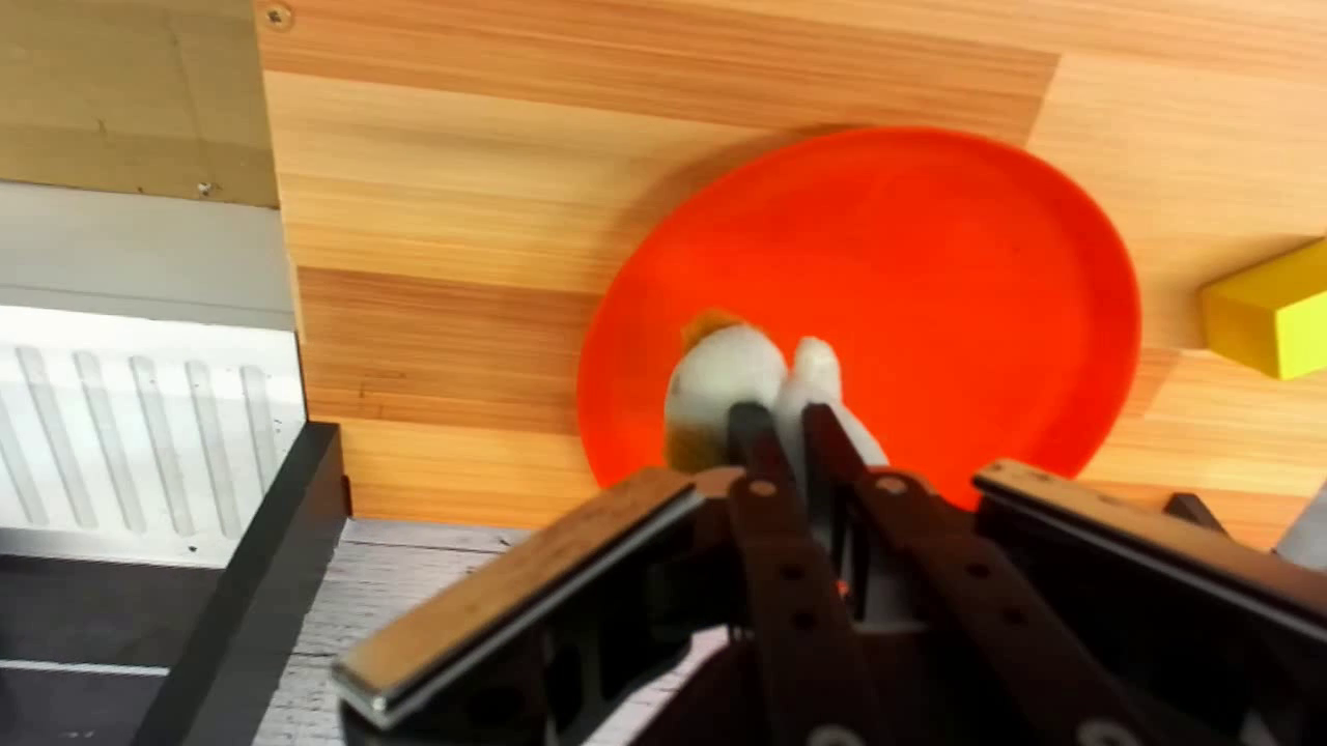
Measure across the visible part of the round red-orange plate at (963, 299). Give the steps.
Physical span ~ 18.0 cm
Edge pixels: (601, 298), (1139, 329)
Span in the image = sqrt((1139 - 601)**2 + (329 - 298)**2) = 539 px
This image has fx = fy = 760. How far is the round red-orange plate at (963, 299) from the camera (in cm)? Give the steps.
Depth = focal length * physical span / span in the image = 760 * 18.0 / 539 = 25.4 cm
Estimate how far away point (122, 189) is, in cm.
33.7
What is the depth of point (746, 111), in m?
0.226
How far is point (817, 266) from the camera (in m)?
0.251
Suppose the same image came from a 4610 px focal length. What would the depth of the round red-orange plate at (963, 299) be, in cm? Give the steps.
Depth = focal length * physical span / span in the image = 4610 * 18.0 / 539 = 154.0 cm
